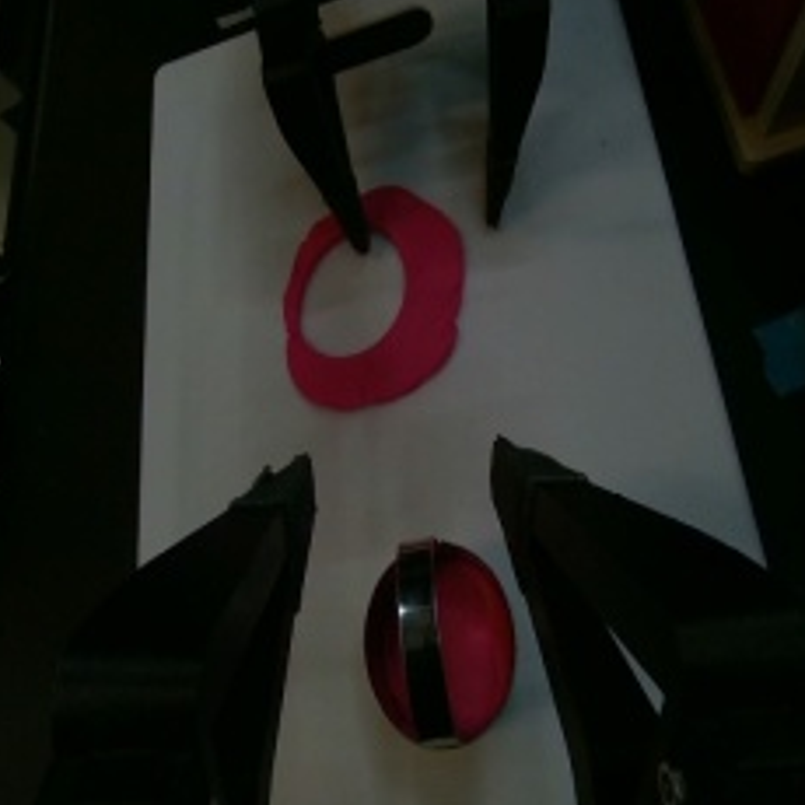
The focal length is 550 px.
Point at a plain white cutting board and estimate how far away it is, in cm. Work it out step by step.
Location: (586, 344)
Opposite edges: (146, 505), (708, 358)
Size in the image = sqrt((708 - 146)^2 + (505 - 358)^2) = 581 px
Real size: about 25.4 cm
Depth = focal length * real size / size in the image = 550 * 25.4 / 581 = 24.0 cm
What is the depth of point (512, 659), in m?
0.187
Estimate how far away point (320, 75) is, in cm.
21.2
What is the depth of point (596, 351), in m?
0.227
